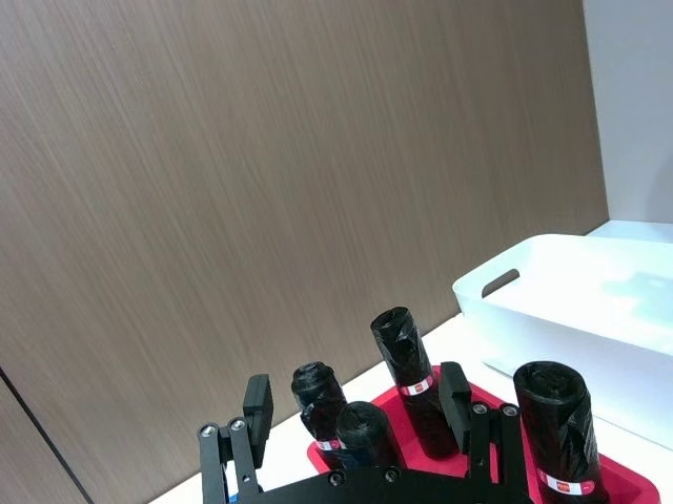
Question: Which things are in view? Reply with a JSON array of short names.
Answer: ["black rolls", "tray", "white bin", "brown panel", "gripper", "white surface"]

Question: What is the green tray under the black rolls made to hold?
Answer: The tray is red, not green.

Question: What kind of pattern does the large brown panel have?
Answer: Wood grain streaks

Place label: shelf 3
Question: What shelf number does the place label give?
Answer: Shelf 3

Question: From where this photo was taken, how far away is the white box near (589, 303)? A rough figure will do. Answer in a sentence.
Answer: The depth is 0.59 m.

